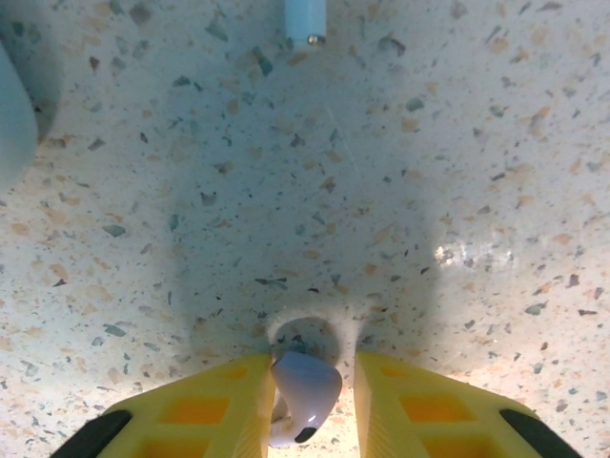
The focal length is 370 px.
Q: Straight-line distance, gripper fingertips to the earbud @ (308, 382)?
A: 10 millimetres
